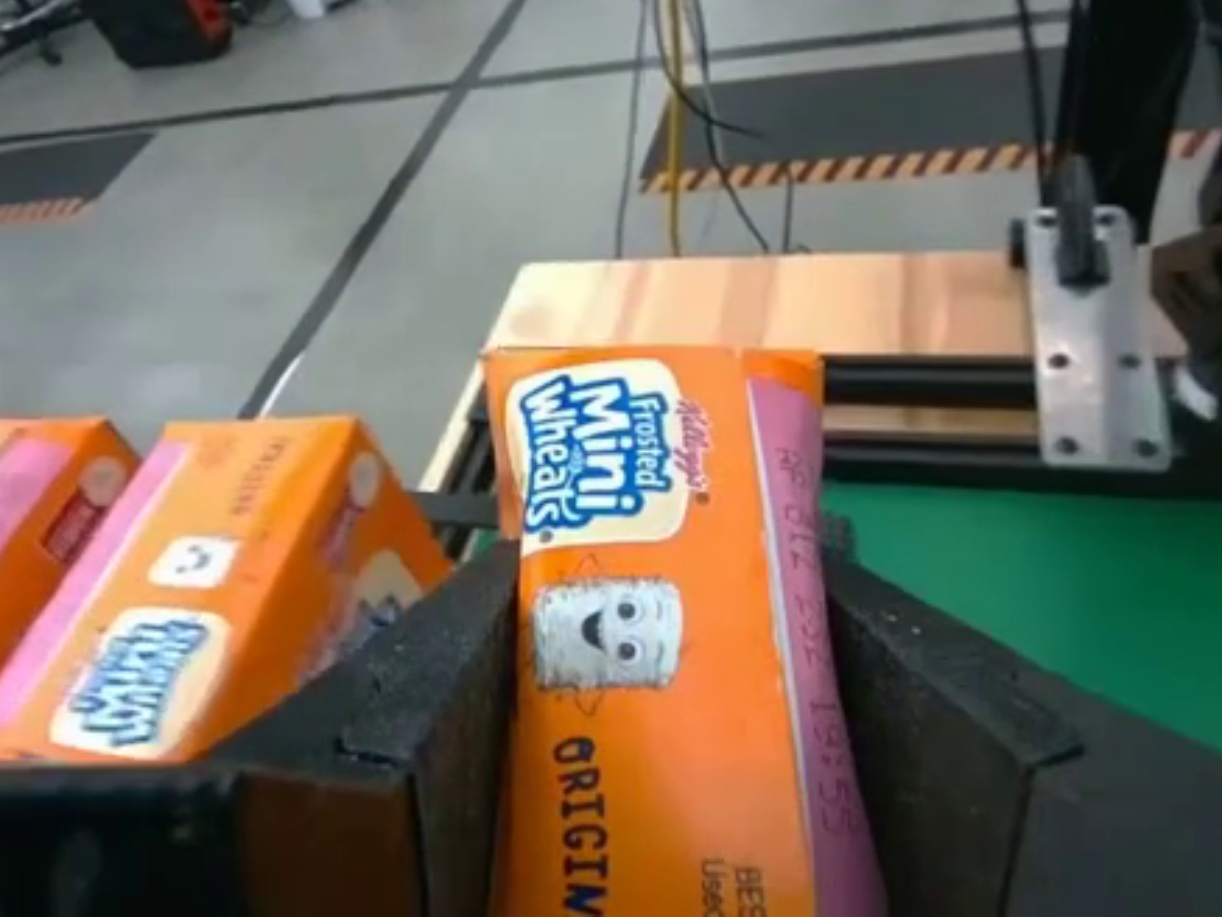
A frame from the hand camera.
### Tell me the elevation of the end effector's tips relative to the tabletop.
27.9 centimeters

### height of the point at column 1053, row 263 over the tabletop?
1.6 centimeters

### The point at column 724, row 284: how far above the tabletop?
0.0 centimeters

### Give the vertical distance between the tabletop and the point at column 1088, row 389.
1.9 centimeters

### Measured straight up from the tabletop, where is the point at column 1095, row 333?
1.8 centimeters

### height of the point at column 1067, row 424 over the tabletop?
1.9 centimeters

